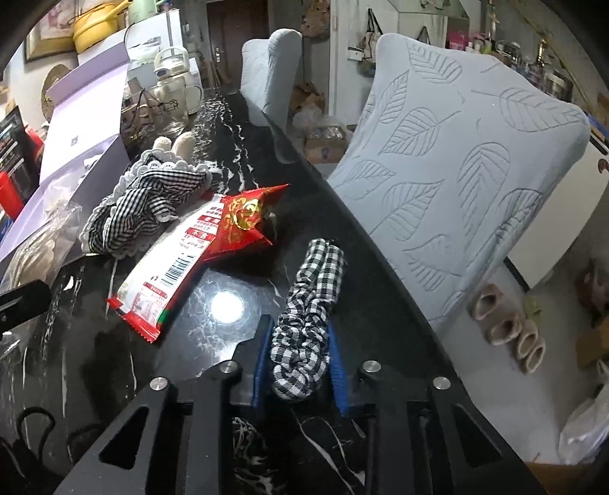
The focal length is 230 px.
[INFO] depth of point (x=157, y=158): 16.5 cm.
[INFO] depth of point (x=223, y=319): 13.4 cm.
[INFO] depth of point (x=350, y=407): 6.2 cm.
[INFO] depth of point (x=282, y=167): 24.5 cm.
